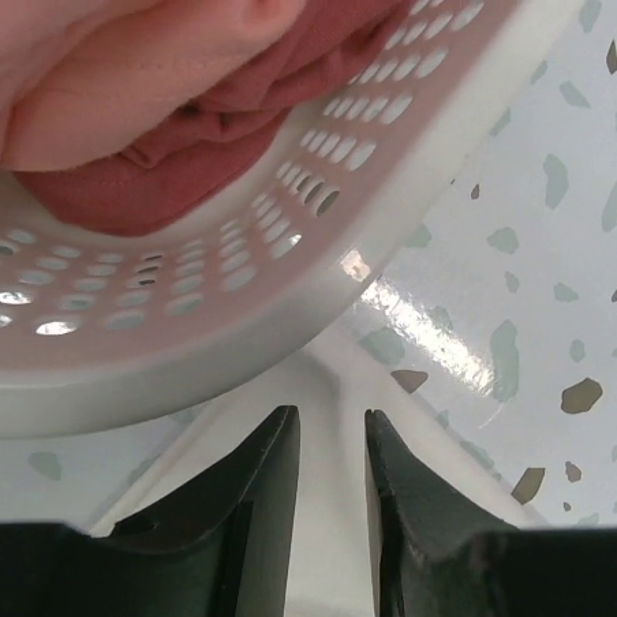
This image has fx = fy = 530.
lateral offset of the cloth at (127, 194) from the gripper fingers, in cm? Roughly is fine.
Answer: 5 centimeters to the left
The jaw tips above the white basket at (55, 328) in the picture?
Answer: no
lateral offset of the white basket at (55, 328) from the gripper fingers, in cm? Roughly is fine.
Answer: 5 centimeters to the left
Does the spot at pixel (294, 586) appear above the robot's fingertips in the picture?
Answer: no
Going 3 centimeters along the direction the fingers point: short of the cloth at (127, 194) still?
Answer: yes
